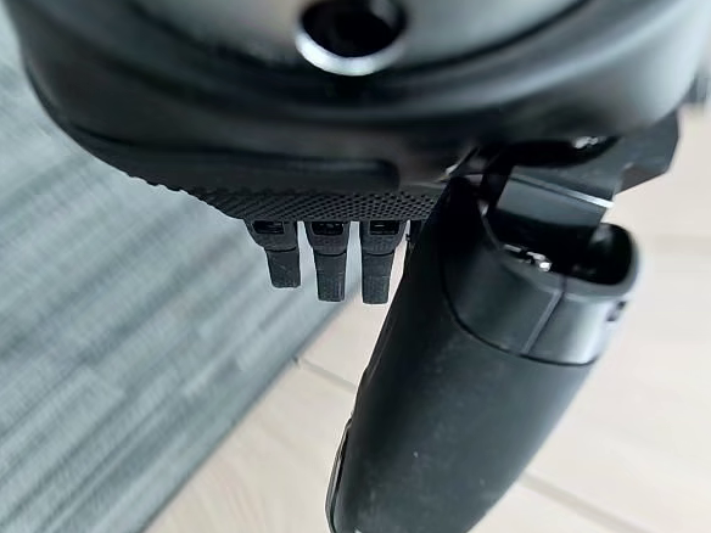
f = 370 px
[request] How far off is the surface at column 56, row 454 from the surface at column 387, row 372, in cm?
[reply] 73.9 centimetres
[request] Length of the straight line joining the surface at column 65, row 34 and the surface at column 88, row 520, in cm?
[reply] 83.1 centimetres
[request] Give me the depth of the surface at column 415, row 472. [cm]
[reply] 6.6 centimetres
